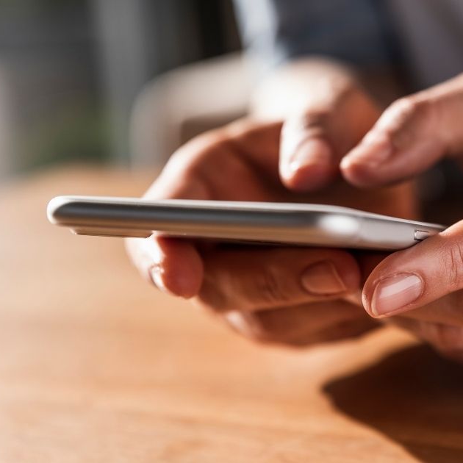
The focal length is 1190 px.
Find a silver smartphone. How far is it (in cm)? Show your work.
Position in the image: (238, 222)
Opposite edges: (48, 209), (436, 233)
Span in the image = √((436 - 48)² + (233 - 209)²) = 389 px
True span ≈ 11.8 cm
Depth = focal length × true span / span in the image = 1190 × 11.8 / 389 = 36.1 cm
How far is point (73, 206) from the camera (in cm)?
37.3
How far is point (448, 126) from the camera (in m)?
0.484
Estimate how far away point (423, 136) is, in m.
0.474
